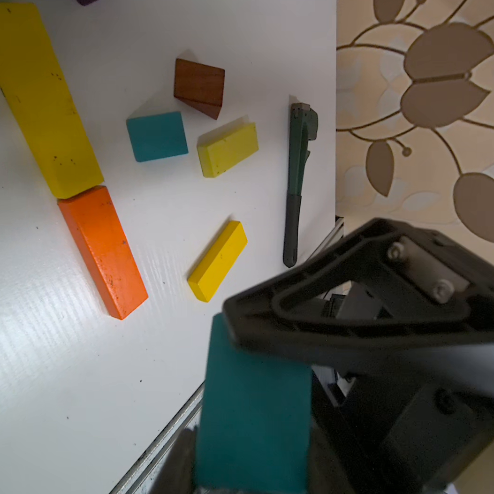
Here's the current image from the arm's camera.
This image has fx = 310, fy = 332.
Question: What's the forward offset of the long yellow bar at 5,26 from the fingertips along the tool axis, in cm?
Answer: About 12.7 centimeters along the axis.

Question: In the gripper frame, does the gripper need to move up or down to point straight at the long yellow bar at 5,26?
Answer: It's up.

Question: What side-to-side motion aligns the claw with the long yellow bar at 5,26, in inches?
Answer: Should be 4.8 inches to the left.

